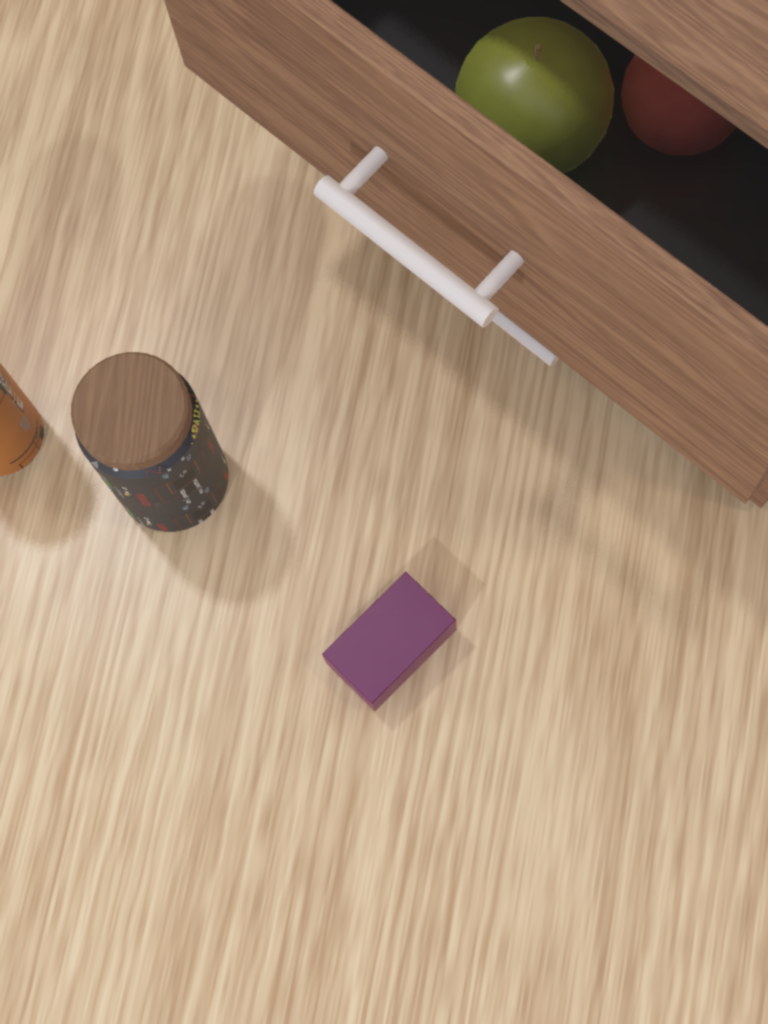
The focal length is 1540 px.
Quick one: depth of the surface at 670,14? Roughly is fine.
0.62 metres

If I'm looking through this camera, how far away is the jar at pixel 150,441? Roughly is fine.
0.80 metres

Estimate how far from the lens the block at pixel 390,641 is. Roughly is fine.
0.87 metres

